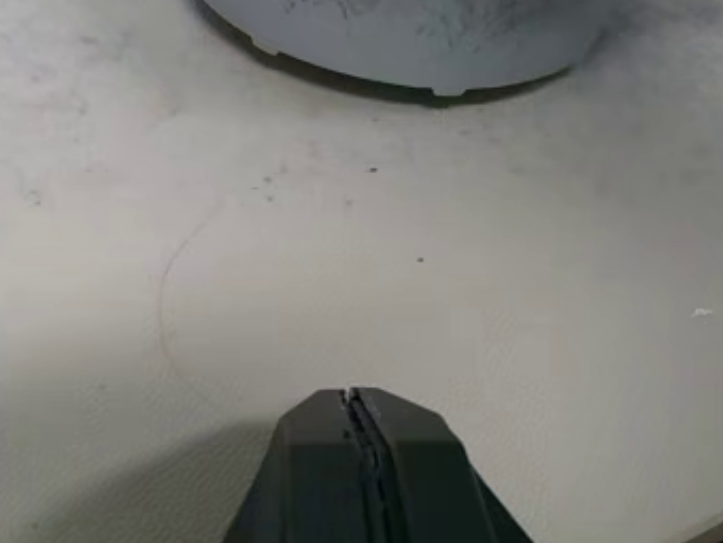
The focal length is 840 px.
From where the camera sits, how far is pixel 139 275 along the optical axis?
0.390ft

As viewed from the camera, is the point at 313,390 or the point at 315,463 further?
the point at 313,390

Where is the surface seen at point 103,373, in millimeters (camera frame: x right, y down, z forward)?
(-34, 13, 105)

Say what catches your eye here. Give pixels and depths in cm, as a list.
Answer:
- motor housing (396, 11): 15.3 cm

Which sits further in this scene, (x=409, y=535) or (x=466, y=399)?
(x=466, y=399)

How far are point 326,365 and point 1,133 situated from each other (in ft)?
0.23

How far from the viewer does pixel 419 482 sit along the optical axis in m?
0.07

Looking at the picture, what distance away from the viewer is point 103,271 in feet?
0.39

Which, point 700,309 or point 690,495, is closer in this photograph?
point 690,495

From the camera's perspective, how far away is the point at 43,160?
0.434ft

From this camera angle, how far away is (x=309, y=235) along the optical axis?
132 mm

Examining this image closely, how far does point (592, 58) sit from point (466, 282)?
8.1 cm

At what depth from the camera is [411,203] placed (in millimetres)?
142

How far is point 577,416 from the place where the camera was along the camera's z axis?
0.12m

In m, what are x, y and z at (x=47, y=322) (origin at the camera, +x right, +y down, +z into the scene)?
(-0.043, 0.007, 0.109)

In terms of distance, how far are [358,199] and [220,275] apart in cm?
3.0

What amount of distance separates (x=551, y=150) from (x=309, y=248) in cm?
5.6

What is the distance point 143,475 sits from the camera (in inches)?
3.82
